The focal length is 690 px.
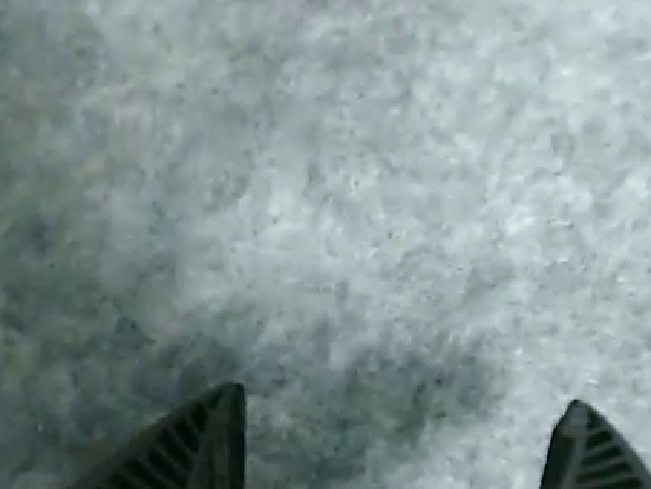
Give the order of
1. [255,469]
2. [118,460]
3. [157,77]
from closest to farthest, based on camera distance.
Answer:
[118,460]
[255,469]
[157,77]

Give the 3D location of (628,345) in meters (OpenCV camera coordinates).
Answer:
(0.063, 0.021, 0.145)

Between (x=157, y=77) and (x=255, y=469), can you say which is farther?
(x=157, y=77)

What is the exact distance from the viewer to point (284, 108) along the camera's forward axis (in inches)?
5.95

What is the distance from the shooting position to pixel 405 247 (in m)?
0.146

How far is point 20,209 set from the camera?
0.141m

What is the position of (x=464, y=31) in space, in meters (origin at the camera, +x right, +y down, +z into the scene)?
(0.031, -0.048, 0.160)

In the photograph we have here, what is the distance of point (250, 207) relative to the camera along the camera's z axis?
0.145 m

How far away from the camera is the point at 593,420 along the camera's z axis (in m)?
0.114

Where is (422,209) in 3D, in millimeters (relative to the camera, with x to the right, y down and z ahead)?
(20, -7, 148)

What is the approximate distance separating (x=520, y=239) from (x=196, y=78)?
0.078 metres

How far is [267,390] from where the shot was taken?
136 mm

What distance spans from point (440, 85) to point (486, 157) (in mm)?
19

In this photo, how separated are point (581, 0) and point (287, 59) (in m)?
0.069

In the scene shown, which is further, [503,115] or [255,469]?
[503,115]

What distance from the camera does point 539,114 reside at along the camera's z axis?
6.13 inches

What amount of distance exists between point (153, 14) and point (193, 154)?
3.5 cm

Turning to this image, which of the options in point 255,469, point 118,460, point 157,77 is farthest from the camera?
point 157,77

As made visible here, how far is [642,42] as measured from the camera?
163mm

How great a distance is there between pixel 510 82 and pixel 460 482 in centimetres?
8.7

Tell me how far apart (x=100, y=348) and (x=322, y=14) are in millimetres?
88

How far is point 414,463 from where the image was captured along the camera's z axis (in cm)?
13.5
